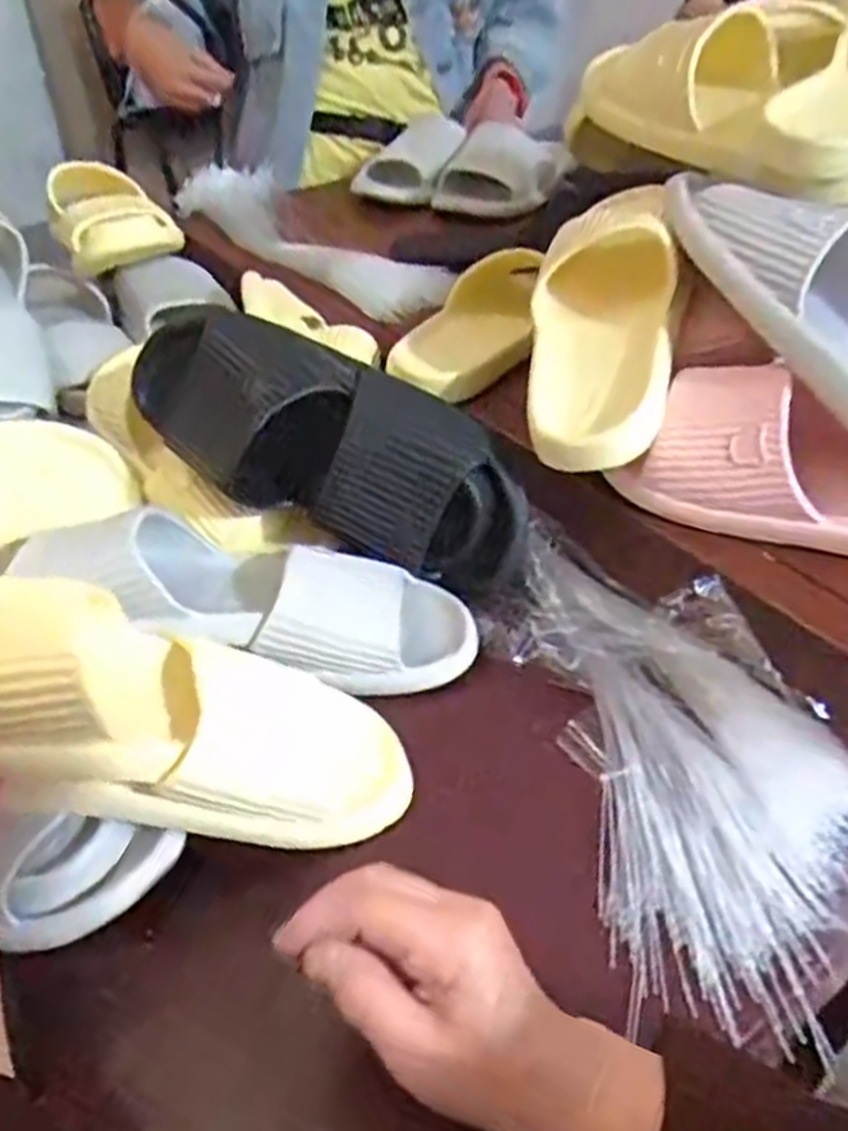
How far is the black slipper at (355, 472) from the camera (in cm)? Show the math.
Opposite edges: (137, 359), (526, 535)
Physical size across the line of sight ~ 29.1 cm
Size in the image = sqrt((526 - 137)**2 + (535 - 359)**2) = 427 px
Focal length ~ 900 px
Depth = focal length * physical size / size in the image = 900 * 29.1 / 427 = 61.3 cm
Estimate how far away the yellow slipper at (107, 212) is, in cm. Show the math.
Opposite edges: (51, 229), (181, 230)
Physical size across the line of sight ~ 12.7 cm
Size in the image = sqrt((181 - 51)**2 + (230 - 229)**2) = 130 px
Depth = focal length * physical size / size in the image = 900 * 12.7 / 130 = 87.9 cm
